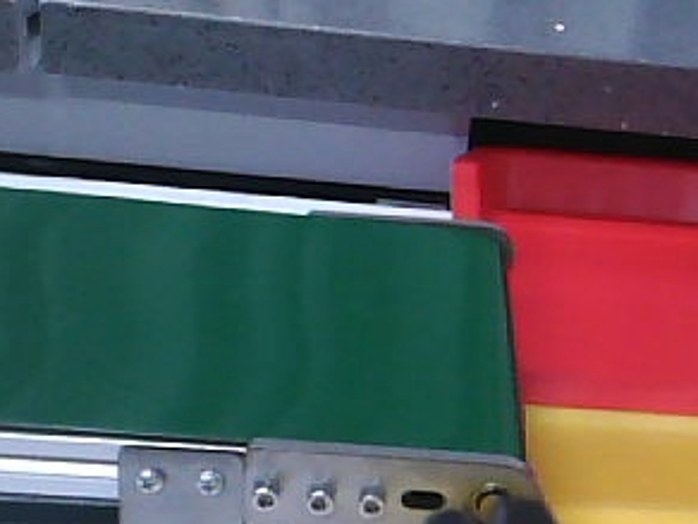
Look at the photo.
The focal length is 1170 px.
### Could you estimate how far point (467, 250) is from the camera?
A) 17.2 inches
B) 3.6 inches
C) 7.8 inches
A) 17.2 inches

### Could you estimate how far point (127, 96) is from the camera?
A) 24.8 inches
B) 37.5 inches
A) 24.8 inches

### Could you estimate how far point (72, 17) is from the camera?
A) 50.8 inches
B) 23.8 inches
B) 23.8 inches

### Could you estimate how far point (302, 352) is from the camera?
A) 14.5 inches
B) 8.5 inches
A) 14.5 inches

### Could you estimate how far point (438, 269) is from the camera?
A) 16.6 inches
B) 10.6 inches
A) 16.6 inches

